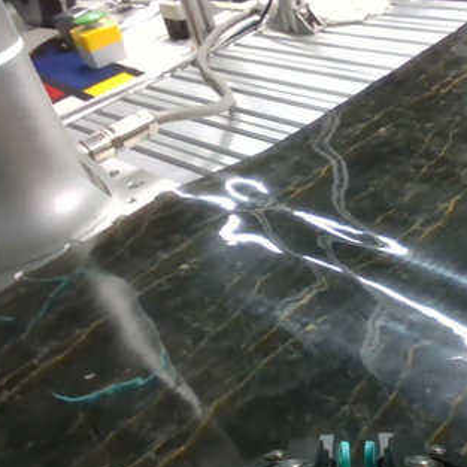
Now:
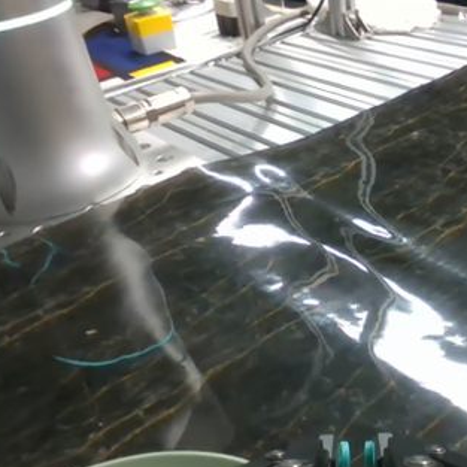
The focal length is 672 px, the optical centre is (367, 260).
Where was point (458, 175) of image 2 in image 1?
[431, 169]
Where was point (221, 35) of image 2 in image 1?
[171, 39]
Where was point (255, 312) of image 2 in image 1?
[250, 336]
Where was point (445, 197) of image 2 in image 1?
[421, 195]
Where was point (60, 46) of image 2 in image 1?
[17, 89]
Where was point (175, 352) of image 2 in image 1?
[176, 386]
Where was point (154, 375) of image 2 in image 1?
[159, 414]
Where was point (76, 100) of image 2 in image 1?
[41, 141]
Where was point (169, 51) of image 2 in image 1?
[120, 62]
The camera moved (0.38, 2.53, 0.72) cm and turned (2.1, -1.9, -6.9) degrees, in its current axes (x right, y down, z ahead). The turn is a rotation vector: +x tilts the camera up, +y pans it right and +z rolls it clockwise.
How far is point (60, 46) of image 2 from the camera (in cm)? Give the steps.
In image 1: (17, 89)
Lens distortion: small
Without the rotation = (17, 89) rotated by (-2.1, 1.9, 6.9) degrees = (69, 79)
Shift in y = 79 − 46 = 33 px
Pixels from centre = 79 − 260 = -181 px
Depth = (focal length × move down − pixels from centre × move ahead) ÷ shift = (672 × 2.53 − (-181) × 0.72) ÷ 33 = (1700.16 − (-130.32)) ÷ 33 = 1830.48 ÷ 33 = 55.5 cm
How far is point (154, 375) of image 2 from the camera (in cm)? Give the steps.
In image 1: (159, 414)
Lens distortion: small
Without the rotation = (159, 414) rotated by (-2.1, 1.9, 6.9) degrees = (163, 414)
Shift in y = 414 − 375 = 39 px
Pixels from centre = 414 − 260 = 154 px
Depth = (focal length × move down − pixels from centre × move ahead) ÷ shift = (672 × 2.53 − 154 × 0.72) ÷ 39 = (1700.16 − 110.88) ÷ 39 = 1589.28 ÷ 39 = 40.8 cm
